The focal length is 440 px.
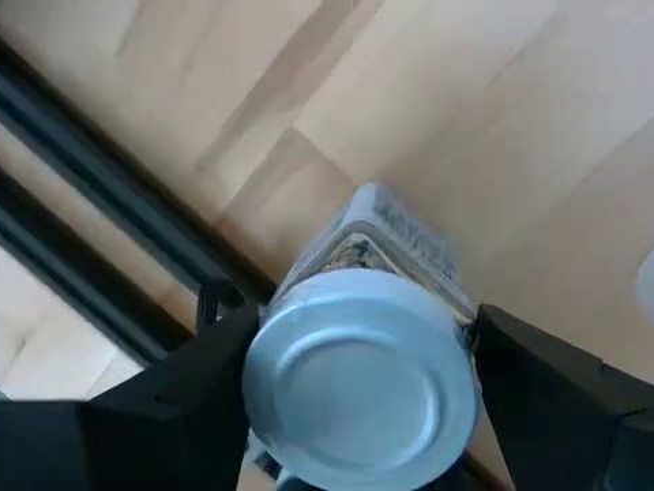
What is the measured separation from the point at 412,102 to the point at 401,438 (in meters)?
0.120

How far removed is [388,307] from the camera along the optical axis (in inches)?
3.08

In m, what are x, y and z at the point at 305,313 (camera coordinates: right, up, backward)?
(-0.004, -0.012, -0.080)

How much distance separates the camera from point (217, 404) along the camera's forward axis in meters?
0.076

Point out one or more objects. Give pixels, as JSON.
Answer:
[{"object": "clear jar", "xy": [364, 370]}]

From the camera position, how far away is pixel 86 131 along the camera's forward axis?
189 millimetres

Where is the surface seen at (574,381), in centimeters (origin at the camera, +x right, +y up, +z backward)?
(3.8, -2.1, -6.9)

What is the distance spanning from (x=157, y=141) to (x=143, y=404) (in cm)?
15.4

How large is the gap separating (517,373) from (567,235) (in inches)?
3.98

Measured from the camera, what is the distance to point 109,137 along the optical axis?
194 mm

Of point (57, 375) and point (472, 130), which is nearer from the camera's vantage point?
point (472, 130)

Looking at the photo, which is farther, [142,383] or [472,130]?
[472,130]

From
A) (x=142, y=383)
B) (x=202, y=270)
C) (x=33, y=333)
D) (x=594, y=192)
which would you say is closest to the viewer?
(x=142, y=383)

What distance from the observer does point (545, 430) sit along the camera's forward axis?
0.076 m

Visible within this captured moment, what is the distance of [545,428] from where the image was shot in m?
0.076

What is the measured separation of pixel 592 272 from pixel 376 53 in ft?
0.375

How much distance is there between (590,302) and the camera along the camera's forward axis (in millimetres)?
172

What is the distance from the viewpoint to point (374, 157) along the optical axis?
0.172m
